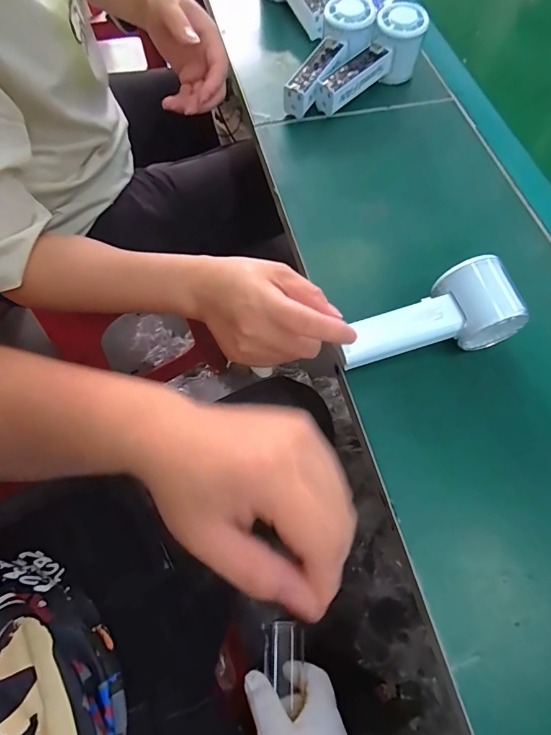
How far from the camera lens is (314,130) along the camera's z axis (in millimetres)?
475

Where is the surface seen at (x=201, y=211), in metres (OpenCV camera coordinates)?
(-0.104, -0.218, 0.582)

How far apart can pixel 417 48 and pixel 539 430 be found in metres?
0.451

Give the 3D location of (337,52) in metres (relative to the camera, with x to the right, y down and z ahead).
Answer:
(0.070, -0.358, 0.472)

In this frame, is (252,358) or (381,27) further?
(381,27)

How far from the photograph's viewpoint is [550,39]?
166.6 cm

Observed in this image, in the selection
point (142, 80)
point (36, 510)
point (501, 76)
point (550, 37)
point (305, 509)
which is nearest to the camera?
point (305, 509)

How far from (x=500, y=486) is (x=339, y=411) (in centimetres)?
63.1

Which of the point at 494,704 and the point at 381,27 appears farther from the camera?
the point at 381,27

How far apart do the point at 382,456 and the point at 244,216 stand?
14.56 inches

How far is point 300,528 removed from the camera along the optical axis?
18.7cm

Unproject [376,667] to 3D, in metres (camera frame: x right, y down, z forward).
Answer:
(0.196, 0.582, 0.806)

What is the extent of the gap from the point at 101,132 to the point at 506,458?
1.897ft

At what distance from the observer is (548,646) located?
1.167 ft

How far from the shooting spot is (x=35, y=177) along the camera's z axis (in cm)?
45.2

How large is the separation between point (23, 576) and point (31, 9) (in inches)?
17.69

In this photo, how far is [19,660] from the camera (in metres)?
0.256

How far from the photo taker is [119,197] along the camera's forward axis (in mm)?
570

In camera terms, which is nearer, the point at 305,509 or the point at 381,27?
the point at 305,509

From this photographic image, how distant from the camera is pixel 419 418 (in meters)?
0.469

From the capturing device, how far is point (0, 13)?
0.312 m

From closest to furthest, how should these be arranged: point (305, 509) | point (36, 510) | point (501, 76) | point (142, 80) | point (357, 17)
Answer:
point (305, 509), point (36, 510), point (357, 17), point (142, 80), point (501, 76)

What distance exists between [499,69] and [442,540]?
2265mm
